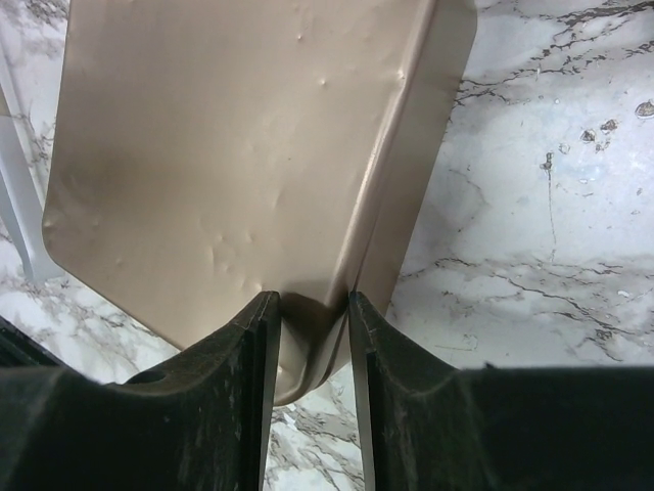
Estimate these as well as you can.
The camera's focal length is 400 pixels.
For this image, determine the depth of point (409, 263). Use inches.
Roughly 7.7 inches from the viewpoint.
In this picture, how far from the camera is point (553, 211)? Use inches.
Its depth is about 6.4 inches.
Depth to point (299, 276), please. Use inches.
Somewhere near 5.7 inches.
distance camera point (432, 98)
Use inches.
Approximately 5.9 inches.
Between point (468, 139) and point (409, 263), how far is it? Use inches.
The distance is about 2.5 inches.
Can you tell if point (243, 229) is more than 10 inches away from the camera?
No
